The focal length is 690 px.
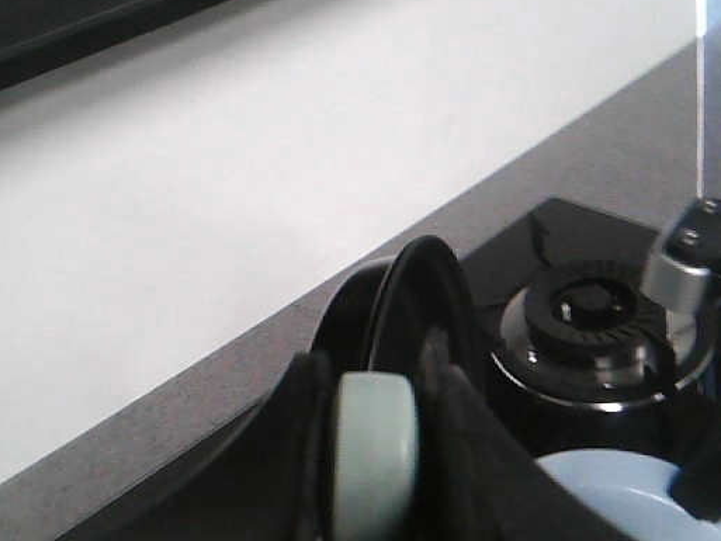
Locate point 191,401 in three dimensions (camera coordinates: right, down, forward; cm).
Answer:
(-15.2, 11.8, 63.5)

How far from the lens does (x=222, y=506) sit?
0.236 feet

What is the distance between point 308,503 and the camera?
83mm

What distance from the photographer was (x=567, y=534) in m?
0.069

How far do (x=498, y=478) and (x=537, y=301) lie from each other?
514 millimetres

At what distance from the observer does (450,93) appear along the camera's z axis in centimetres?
75.4

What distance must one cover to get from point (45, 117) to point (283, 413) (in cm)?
49.2

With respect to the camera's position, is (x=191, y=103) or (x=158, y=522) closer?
(x=158, y=522)

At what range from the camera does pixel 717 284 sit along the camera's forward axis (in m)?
0.283

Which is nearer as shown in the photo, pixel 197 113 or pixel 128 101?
pixel 128 101

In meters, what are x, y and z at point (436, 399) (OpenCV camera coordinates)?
(0.011, 0.019, 0.104)

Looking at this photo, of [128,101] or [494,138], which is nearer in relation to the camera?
[128,101]

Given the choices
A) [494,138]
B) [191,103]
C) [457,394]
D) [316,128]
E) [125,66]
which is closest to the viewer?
[457,394]

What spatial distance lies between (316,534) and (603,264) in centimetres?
55.4

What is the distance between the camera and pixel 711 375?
1.668 ft

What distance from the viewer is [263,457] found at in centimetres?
8.6

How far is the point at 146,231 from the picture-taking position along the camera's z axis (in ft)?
1.968

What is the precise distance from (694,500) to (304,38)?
0.481m

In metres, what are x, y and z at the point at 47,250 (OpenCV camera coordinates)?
(-0.247, -0.016, 0.555)

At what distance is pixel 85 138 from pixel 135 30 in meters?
0.104

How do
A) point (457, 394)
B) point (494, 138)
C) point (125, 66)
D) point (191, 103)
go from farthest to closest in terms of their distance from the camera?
point (494, 138)
point (191, 103)
point (125, 66)
point (457, 394)

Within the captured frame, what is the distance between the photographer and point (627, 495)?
0.365 metres

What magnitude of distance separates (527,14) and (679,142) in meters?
0.235
